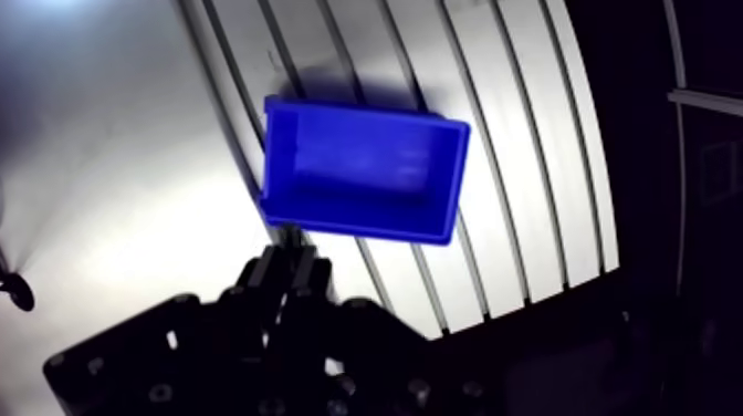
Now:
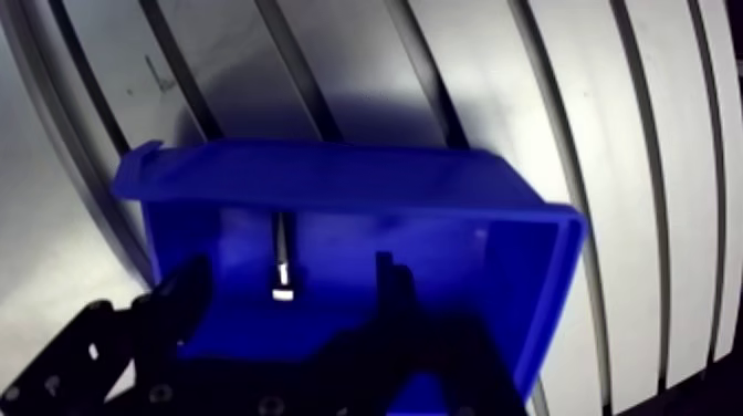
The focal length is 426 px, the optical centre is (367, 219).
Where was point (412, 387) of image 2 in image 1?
[397, 223]
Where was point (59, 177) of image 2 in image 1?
[201, 110]
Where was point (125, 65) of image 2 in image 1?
[255, 54]
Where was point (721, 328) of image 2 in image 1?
[604, 247]
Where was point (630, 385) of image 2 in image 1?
[539, 278]
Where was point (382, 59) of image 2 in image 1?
[388, 66]
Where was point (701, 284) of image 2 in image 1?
[579, 206]
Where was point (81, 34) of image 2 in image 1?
[228, 34]
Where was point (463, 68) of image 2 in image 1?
[426, 71]
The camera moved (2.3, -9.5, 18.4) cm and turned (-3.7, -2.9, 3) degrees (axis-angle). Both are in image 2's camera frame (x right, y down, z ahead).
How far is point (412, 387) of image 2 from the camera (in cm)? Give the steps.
Match in image 1: (397, 223)
Lens distortion: too large to triangulate
Depth ≈ 17.4 cm
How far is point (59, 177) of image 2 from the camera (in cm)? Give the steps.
Match in image 1: (201, 110)
Lens distortion: too large to triangulate
Depth ≈ 18.3 cm
